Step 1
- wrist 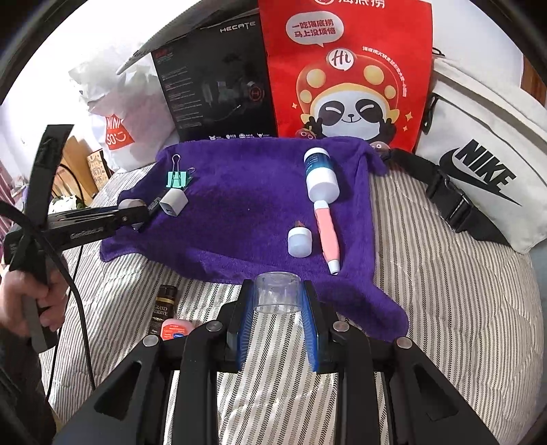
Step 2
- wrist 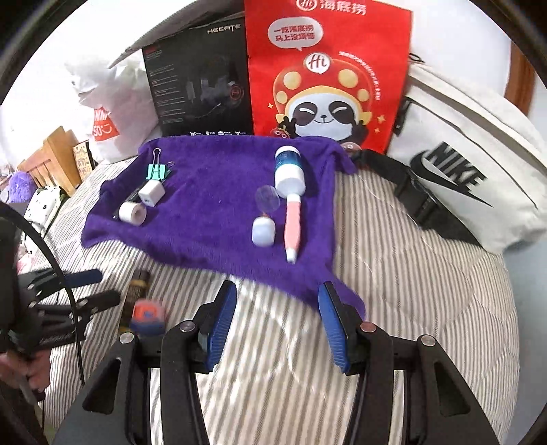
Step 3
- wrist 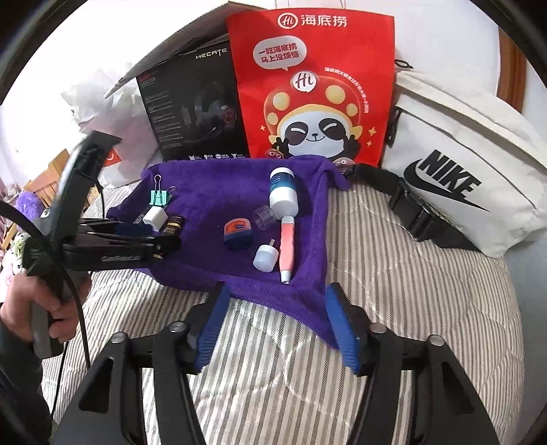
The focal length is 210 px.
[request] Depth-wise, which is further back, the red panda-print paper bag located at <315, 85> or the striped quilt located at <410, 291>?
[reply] the red panda-print paper bag
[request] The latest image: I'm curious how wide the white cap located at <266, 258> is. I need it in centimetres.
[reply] 2.3 centimetres
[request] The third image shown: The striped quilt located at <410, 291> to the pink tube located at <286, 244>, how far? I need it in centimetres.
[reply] 15.4 centimetres
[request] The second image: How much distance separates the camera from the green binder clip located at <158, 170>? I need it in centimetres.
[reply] 29.3 centimetres
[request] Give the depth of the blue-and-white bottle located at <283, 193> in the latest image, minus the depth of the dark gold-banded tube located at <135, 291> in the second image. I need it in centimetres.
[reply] 7.5 centimetres
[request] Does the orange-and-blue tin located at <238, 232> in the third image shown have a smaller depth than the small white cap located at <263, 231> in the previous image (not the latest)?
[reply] no
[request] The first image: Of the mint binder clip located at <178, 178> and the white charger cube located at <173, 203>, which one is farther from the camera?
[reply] the mint binder clip
